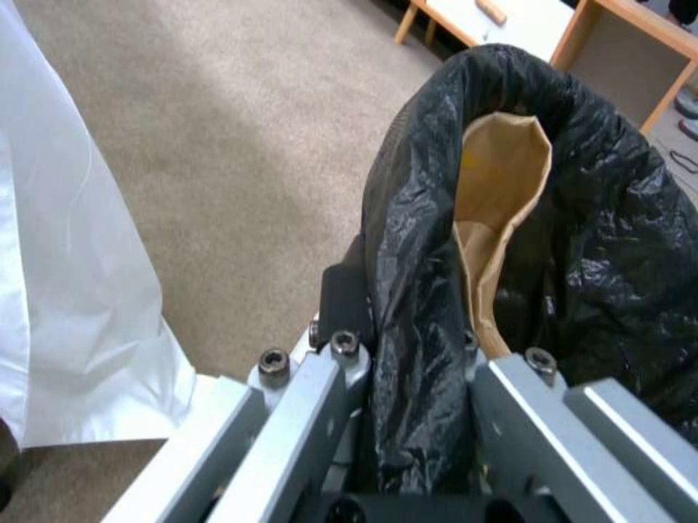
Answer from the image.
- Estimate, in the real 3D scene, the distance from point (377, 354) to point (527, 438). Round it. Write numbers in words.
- three centimetres
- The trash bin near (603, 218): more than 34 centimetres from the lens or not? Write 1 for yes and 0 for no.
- 0
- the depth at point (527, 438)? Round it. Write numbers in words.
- seven centimetres
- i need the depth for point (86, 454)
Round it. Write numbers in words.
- forty-one centimetres
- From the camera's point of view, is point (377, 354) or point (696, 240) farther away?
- point (696, 240)
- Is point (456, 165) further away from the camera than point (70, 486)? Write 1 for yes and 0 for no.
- 0
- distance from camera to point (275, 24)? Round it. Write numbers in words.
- one hundred nineteen centimetres
